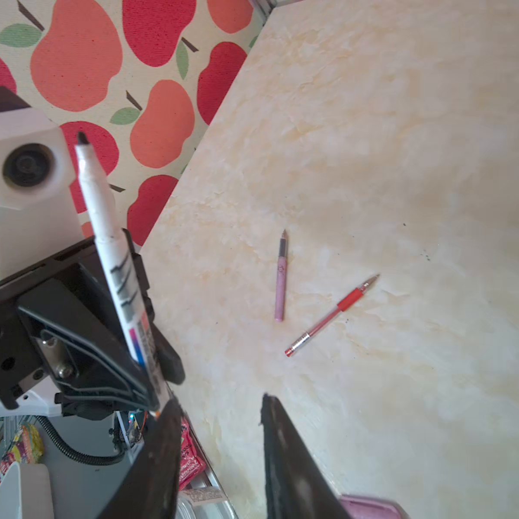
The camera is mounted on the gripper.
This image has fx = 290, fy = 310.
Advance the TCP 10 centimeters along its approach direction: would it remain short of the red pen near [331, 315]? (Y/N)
Y
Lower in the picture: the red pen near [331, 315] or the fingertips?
the fingertips
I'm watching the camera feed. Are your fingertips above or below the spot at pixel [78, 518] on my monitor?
above
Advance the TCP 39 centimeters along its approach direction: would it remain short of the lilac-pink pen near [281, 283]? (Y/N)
N
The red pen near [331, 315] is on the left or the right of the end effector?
right
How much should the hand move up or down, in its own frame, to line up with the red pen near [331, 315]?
down: 13.2 centimeters
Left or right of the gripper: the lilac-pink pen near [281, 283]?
right
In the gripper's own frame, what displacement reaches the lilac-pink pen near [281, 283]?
right: 8.7 centimeters, down: 13.2 centimeters and forward: 26.8 centimeters
